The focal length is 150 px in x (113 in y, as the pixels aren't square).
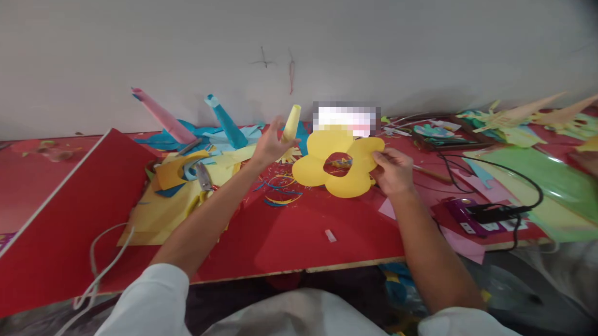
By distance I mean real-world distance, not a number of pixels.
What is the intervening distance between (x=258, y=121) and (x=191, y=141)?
0.782 ft

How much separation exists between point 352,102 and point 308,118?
0.153 m

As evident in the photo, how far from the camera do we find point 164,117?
373mm

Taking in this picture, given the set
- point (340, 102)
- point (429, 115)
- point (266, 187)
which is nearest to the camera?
point (266, 187)

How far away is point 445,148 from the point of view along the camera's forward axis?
1.803 ft

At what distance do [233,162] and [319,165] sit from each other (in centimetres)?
26.2

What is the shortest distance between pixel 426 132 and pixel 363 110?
25.8cm

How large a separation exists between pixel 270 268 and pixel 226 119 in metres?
0.458

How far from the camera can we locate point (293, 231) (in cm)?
33.0

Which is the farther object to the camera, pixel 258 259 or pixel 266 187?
pixel 266 187

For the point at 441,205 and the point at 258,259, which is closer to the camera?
the point at 258,259

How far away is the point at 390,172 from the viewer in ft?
1.051

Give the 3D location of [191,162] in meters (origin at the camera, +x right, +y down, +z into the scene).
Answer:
(-0.316, -0.020, 0.428)

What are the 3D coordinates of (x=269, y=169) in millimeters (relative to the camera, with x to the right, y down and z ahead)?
(-86, 8, 438)

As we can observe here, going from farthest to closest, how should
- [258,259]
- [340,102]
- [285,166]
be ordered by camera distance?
[340,102] > [285,166] > [258,259]

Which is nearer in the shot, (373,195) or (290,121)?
(290,121)

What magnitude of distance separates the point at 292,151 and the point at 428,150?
45.0cm

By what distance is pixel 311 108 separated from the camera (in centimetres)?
53.7

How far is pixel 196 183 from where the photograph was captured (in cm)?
39.2

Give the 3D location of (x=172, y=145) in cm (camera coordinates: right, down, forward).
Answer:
(-41.5, -9.9, 47.2)

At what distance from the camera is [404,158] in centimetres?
33.0

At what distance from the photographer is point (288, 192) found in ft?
1.286

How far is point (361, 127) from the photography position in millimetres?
534
